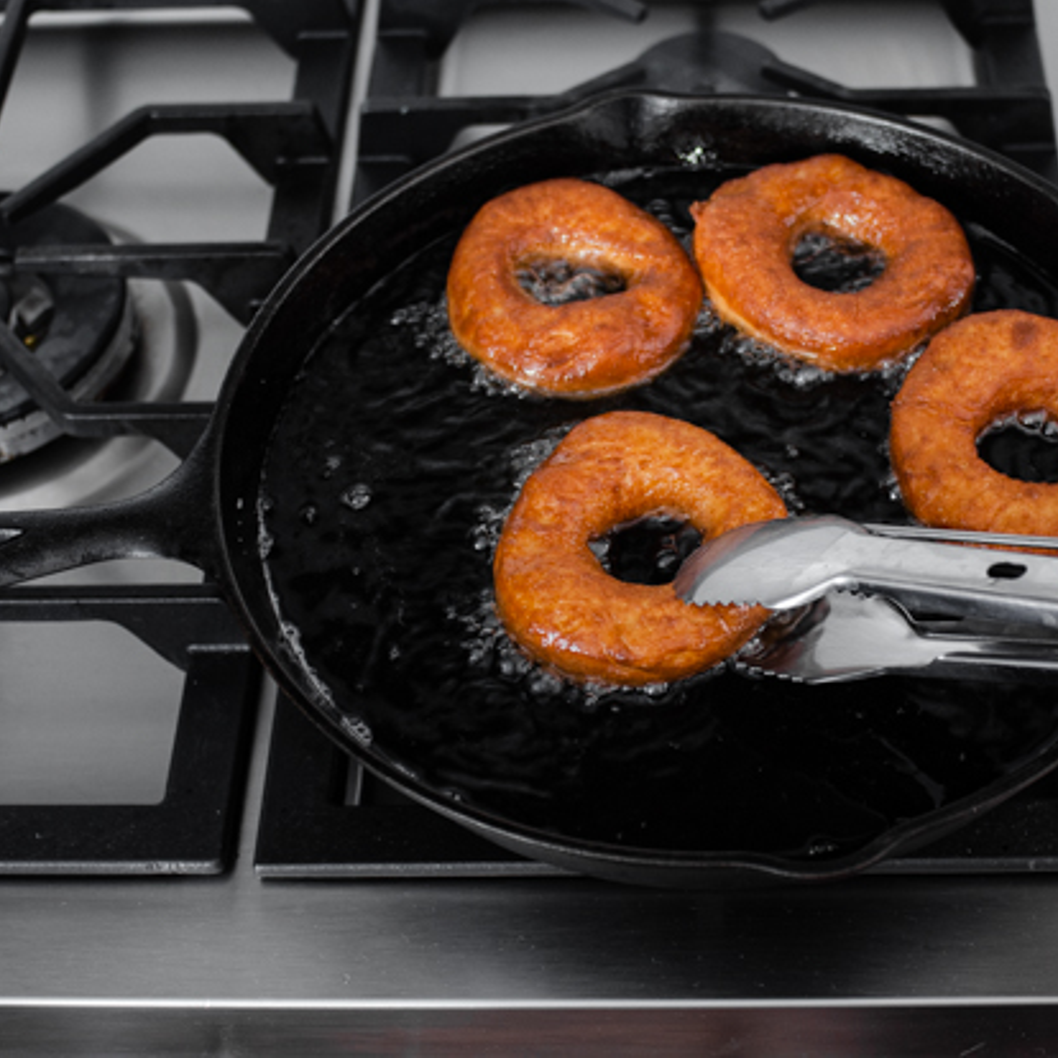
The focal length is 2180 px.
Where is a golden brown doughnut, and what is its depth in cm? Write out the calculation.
Pixel: (601, 504)
Edges: (560, 670), (688, 425)
Size in pixels = sqrt((688 - 560)^2 + (670 - 425)^2) = 276 px
Physical size: about 9.6 cm
Distance from the camera = focal length * physical size / size in pixels = 2180 * 9.6 / 276 = 75.8 cm
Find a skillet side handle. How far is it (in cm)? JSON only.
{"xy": [21, 548], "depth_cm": 69.0}
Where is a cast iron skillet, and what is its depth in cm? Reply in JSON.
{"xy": [443, 461], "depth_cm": 80.5}
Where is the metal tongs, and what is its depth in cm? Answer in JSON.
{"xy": [911, 604], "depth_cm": 66.2}
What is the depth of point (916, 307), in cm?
81.6
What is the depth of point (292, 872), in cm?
70.8
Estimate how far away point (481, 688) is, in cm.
74.4
